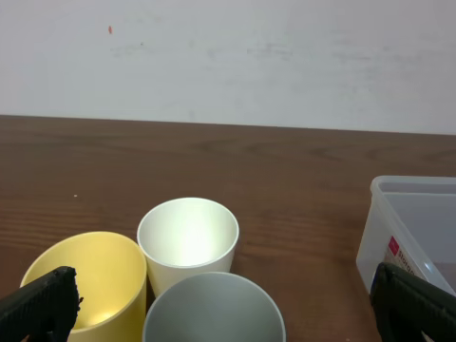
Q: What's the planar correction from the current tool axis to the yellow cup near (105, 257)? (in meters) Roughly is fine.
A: Shift 0.08 meters left and 0.09 meters down.
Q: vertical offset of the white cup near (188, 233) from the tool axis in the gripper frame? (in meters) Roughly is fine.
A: Move 0.10 meters down.
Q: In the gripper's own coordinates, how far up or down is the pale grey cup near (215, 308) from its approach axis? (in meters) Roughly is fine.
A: It's 0.10 meters down.
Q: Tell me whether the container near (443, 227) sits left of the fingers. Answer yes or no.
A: No.
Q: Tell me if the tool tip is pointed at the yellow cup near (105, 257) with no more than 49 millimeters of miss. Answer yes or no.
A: No.
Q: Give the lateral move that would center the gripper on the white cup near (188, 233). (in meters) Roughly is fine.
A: Around 0.03 meters left.
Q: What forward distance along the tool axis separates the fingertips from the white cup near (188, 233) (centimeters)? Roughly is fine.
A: I'd say 15 centimeters.
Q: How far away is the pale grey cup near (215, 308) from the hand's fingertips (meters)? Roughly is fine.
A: That's about 0.13 meters.
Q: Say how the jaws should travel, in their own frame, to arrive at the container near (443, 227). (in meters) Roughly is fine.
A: Move 0.22 meters right, 0.11 meters down and 0.18 meters forward.
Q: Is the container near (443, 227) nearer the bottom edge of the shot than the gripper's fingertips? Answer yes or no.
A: No.
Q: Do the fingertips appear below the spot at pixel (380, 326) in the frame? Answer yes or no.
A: No.
